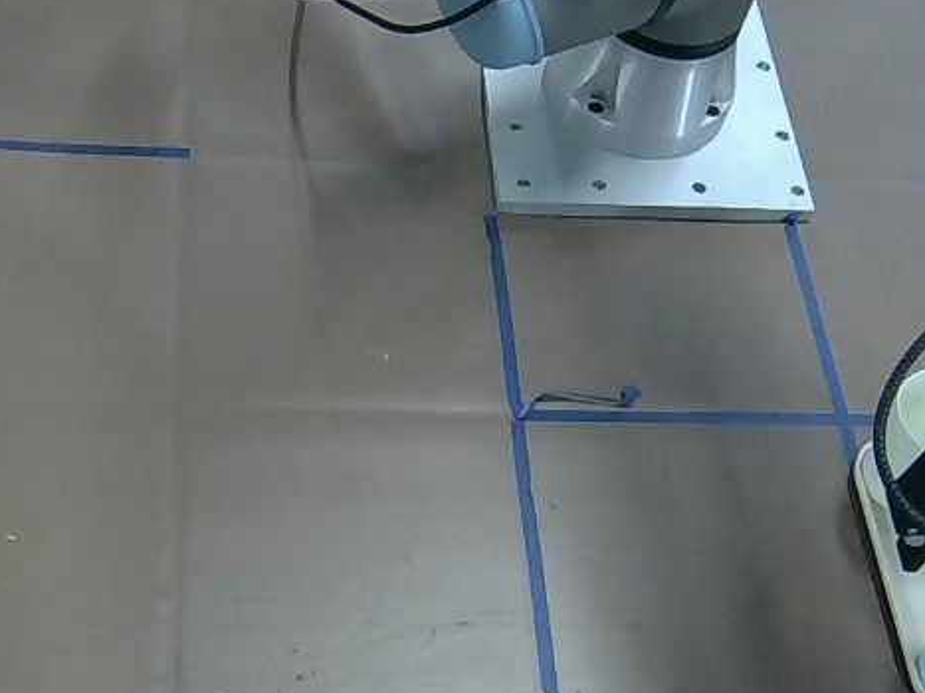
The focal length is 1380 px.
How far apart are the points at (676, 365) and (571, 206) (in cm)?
16.1
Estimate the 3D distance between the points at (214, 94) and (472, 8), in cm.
26.8
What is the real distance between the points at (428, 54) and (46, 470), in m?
0.495
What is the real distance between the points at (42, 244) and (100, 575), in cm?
28.4
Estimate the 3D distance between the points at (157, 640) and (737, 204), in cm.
58.1
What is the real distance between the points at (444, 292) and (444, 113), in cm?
18.0
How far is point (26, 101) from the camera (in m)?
1.108
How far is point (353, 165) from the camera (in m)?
1.096
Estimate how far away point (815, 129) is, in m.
1.144
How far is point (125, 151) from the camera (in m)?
1.090
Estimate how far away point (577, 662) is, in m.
0.892
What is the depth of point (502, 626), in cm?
90.0
